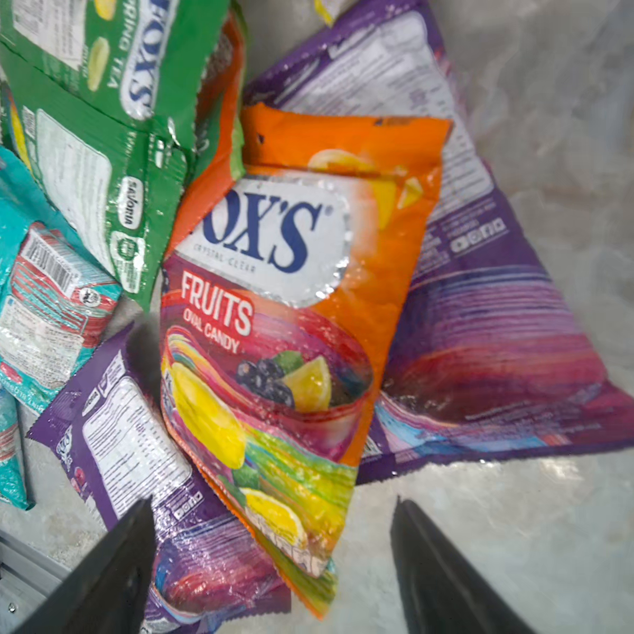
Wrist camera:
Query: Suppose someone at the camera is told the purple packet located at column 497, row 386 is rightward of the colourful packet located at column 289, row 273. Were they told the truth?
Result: yes
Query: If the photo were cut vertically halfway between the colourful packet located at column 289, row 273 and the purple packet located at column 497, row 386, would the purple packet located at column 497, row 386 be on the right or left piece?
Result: right
